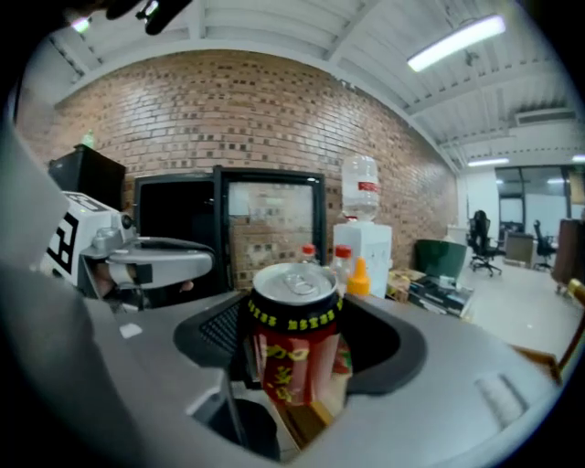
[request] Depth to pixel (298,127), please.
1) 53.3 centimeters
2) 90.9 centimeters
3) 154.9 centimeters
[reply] 2)
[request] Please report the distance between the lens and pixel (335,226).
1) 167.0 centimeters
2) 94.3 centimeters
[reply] 2)
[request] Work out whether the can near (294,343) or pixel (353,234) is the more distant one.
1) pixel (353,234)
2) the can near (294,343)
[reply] 1)
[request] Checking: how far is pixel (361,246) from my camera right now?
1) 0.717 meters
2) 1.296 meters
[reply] 1)
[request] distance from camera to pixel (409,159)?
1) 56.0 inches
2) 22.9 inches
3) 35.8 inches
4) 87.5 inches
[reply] 1)
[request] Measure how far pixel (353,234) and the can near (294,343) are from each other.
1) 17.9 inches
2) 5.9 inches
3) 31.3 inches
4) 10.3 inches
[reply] 3)
